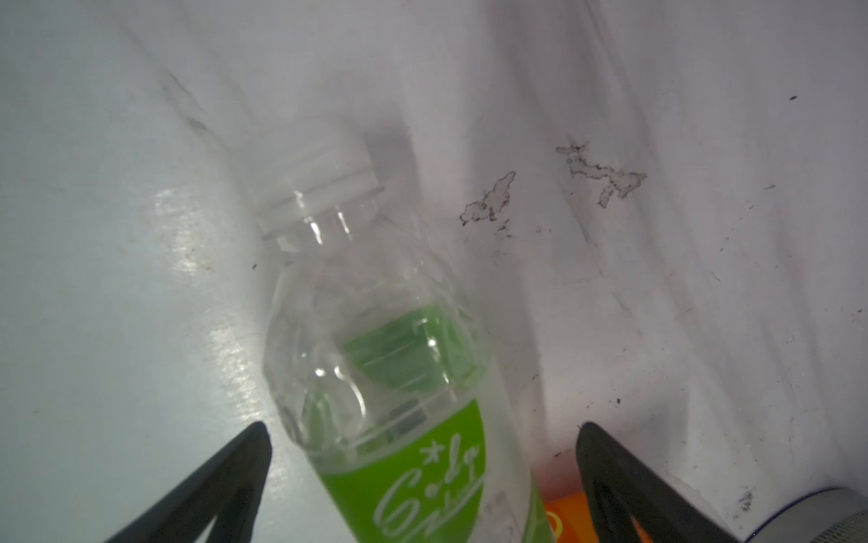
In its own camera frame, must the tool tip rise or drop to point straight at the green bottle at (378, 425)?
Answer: up
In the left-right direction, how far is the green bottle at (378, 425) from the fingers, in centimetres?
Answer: left by 1.0
